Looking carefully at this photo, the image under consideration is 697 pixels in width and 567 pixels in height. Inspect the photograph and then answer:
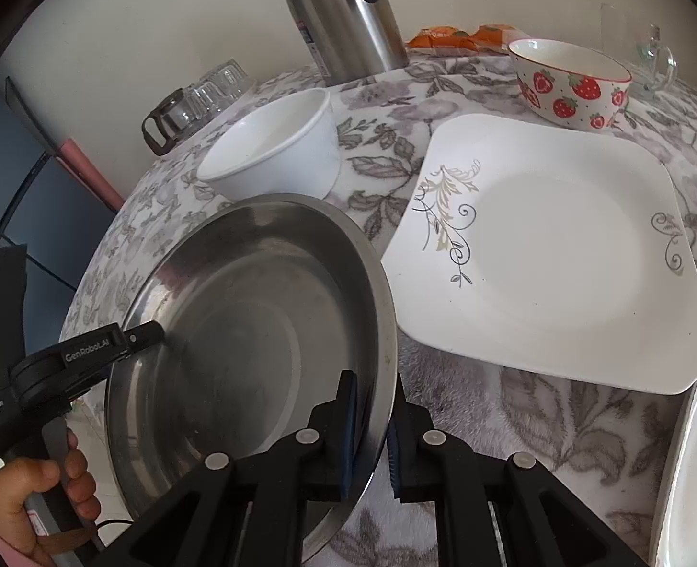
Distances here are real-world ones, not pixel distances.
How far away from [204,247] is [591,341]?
0.249 m

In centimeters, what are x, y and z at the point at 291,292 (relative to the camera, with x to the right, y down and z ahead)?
(-3.4, 0.5, 17.4)

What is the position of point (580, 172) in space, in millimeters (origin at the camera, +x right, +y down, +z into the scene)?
(147, -75, 136)

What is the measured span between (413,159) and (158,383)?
25.8 cm

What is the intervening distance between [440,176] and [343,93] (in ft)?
0.715

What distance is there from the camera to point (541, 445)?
90 millimetres

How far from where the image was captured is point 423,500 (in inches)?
2.40

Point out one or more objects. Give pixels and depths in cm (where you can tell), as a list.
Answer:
- strawberry-print bowl [572,89]: 13.0 cm
- round plate [696,467]
- plain white bowl [275,151]: 15.9 cm
- glass mug [653,60]
- square white plate [552,251]: 12.6 cm
- round steel dish [246,324]: 17.7 cm

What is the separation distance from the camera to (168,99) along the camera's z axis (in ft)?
1.440

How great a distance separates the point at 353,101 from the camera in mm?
287

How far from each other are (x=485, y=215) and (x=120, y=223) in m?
0.614

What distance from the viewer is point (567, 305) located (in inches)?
4.33

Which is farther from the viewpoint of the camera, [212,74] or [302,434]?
[212,74]

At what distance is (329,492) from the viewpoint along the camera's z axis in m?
0.062

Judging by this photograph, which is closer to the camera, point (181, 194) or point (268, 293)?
point (268, 293)

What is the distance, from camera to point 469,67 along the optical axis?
0.257 meters

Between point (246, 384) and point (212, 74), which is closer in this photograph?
point (246, 384)

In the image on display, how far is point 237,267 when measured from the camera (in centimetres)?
20.2
